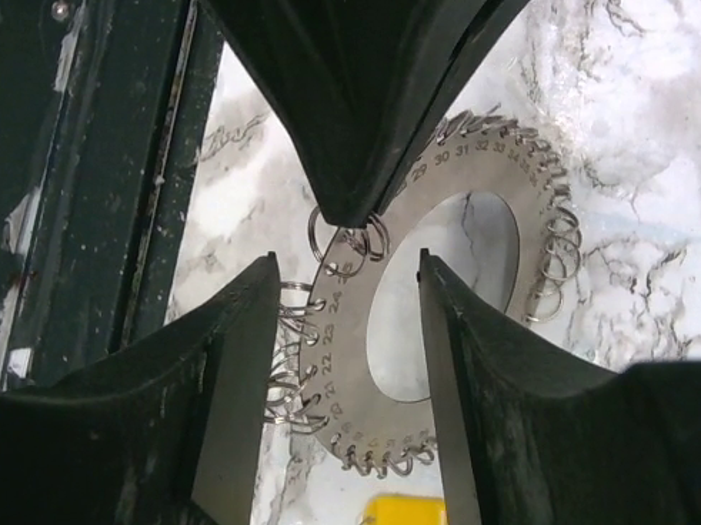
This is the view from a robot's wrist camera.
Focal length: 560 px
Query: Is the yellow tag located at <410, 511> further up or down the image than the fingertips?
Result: Down
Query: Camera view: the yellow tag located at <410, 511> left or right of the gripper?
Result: Right
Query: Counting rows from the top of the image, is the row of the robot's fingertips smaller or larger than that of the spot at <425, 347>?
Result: Smaller
